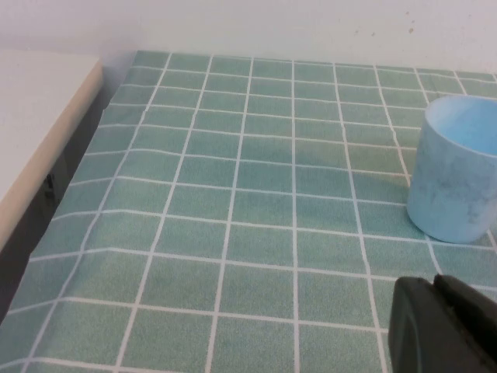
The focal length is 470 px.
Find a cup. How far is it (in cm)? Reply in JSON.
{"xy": [453, 193], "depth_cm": 31.7}
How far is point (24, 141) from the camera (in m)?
0.41
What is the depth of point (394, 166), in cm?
41.8
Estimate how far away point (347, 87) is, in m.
0.53
